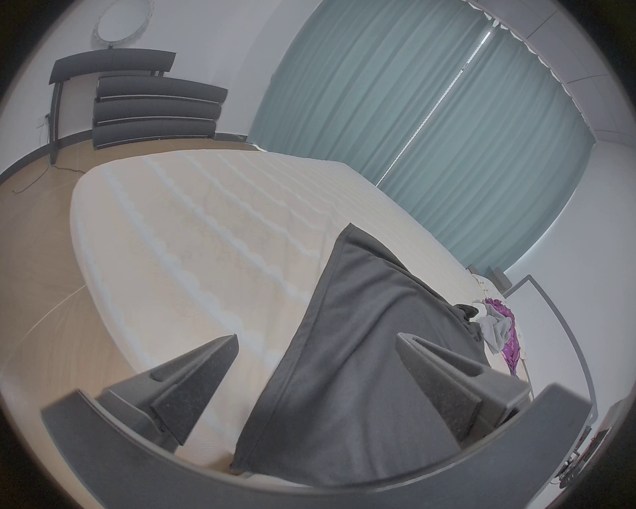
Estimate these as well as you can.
(1) I want the one farther from the camera, pixel (243, 163) or pixel (220, 248). Answer in a sentence.
Solution: Pixel (243, 163) is the farther one.
(2) Depth of pixel (377, 233) from the viewer (millimeters)? Tell me briefly.
Solution: 486 millimeters from the camera.
(3) Could you estimate how far pixel (423, 214) is from the camera (millimeters)? Tell me briefly.
Solution: Approximately 1491 millimeters.
(4) Depth estimate for pixel (184, 143), please. In millimeters, please. Answer in a sentence.
Solution: Its depth is about 1087 millimeters.
(5) Camera distance of pixel (390, 182) (millimeters)? Tell me briefly.
Solution: Looks like 1486 millimeters.
(6) Checking: how far is pixel (323, 165) from my camera right now (millimeters)? Tell me briefly.
Solution: Depth: 794 millimeters.
(7) Roughly how far is pixel (243, 163) from pixel (423, 214) in the actual scene (millimeters)? Tell me briefly.
Solution: About 1658 millimeters, straight-line.
